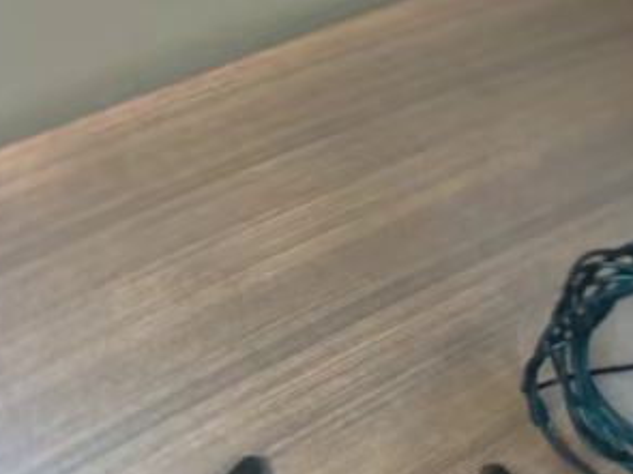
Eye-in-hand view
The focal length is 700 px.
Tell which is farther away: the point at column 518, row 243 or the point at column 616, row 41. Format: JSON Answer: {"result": "point at column 616, row 41"}
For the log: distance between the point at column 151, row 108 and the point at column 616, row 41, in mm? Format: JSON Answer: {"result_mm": 359}
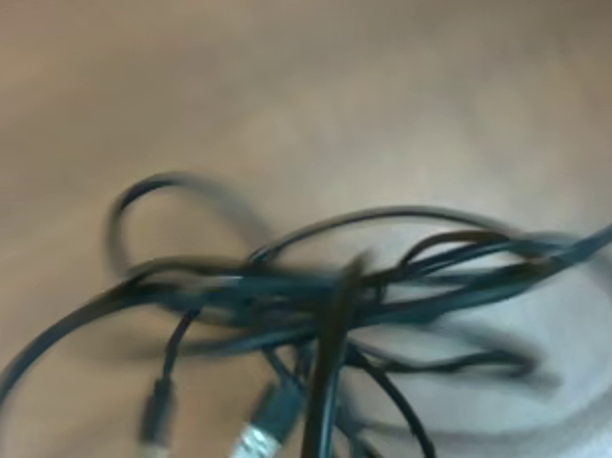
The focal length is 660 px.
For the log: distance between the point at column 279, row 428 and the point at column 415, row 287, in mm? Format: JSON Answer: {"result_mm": 105}
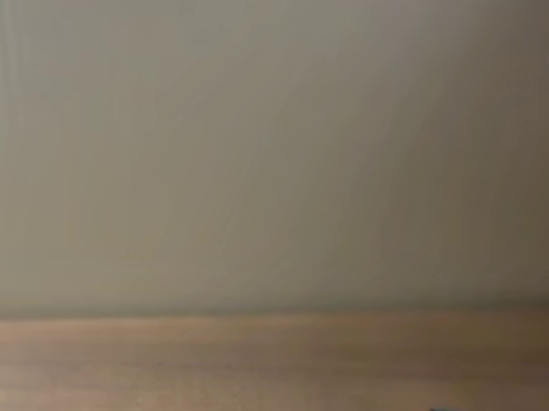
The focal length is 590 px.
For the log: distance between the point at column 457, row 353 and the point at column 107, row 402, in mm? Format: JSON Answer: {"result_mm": 375}
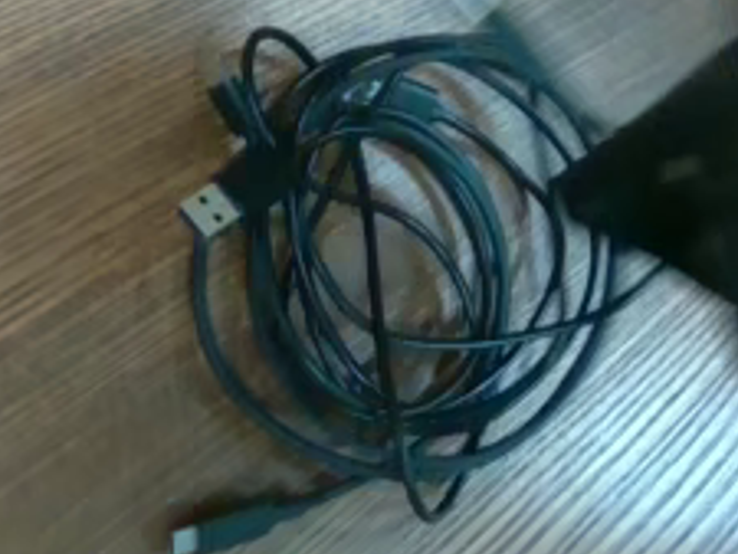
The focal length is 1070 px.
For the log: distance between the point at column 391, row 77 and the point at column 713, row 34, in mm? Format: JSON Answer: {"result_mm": 173}
